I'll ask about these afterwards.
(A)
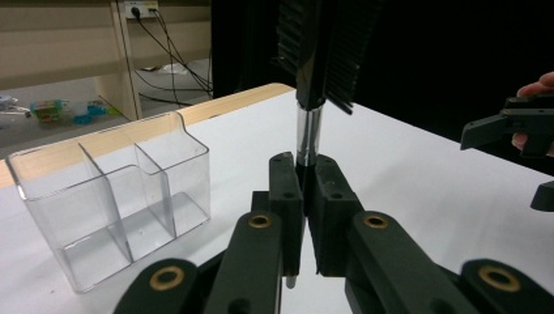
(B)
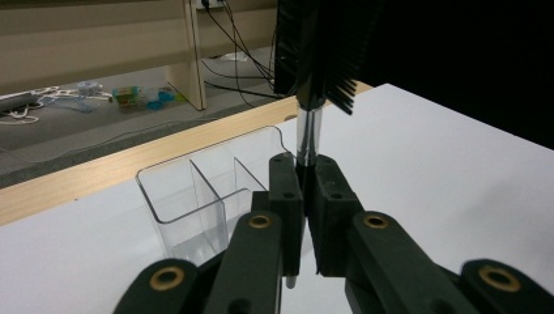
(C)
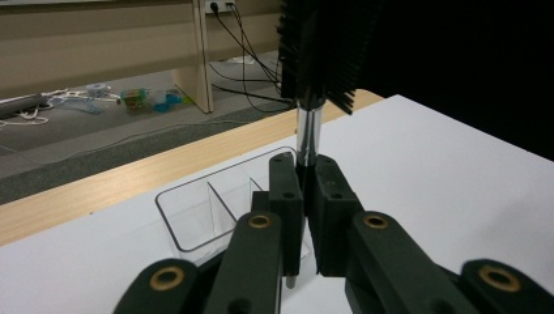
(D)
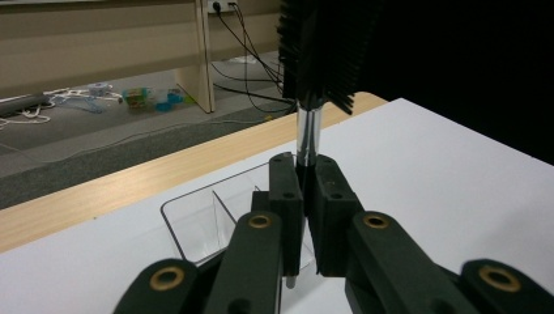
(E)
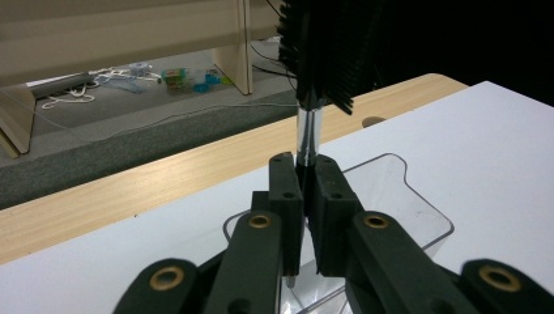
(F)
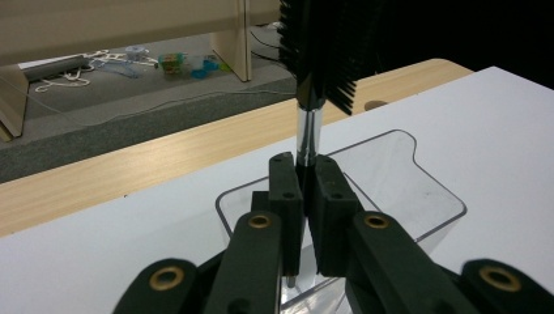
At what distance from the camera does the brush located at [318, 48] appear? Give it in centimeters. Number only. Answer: 7.7
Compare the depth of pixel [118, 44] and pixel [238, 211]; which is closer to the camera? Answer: pixel [238, 211]
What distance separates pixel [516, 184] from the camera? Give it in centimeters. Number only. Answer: 29.0
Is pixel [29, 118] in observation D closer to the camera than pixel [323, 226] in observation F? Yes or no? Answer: no
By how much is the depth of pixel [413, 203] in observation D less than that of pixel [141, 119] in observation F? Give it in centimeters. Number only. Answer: 103.0
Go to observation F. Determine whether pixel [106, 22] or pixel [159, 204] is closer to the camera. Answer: pixel [159, 204]
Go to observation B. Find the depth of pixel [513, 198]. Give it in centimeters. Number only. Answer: 35.0
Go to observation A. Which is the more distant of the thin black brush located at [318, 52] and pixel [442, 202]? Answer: pixel [442, 202]
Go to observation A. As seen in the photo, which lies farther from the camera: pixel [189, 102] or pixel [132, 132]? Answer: pixel [189, 102]
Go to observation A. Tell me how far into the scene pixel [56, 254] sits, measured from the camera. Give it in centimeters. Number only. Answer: 18.6
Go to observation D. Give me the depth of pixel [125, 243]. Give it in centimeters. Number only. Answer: 29.6
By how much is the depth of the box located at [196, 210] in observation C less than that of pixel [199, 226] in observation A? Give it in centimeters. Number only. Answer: 4.9
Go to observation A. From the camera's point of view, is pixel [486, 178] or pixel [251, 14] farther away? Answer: pixel [251, 14]
